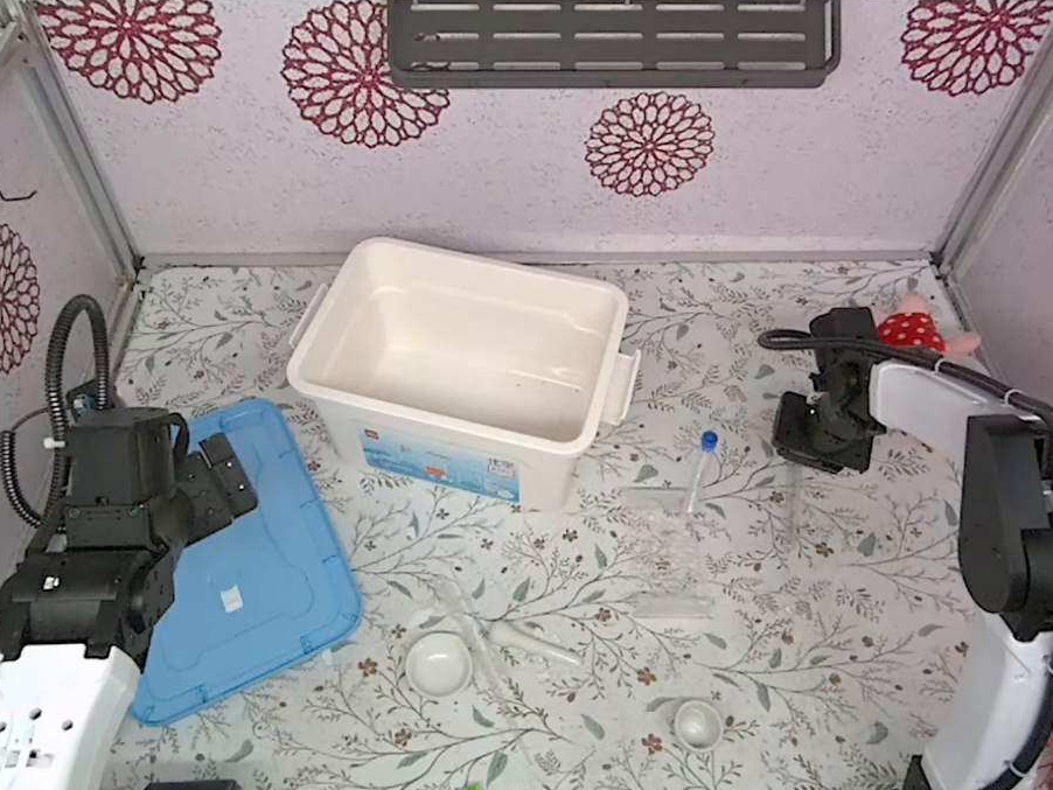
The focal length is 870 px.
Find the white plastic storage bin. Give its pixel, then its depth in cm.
(440, 380), 110.5 cm
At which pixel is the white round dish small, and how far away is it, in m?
(698, 725), 0.829 m
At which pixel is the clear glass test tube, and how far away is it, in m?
(509, 636), 0.884 m
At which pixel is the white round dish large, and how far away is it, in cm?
(439, 663), 86.5 cm
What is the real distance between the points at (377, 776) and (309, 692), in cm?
10.6
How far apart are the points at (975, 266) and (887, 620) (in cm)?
59.4
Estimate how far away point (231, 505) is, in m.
0.71
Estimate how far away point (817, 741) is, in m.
0.83
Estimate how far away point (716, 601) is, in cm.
91.6
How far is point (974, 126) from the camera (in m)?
1.13
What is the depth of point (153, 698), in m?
0.85
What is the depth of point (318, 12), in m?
1.00
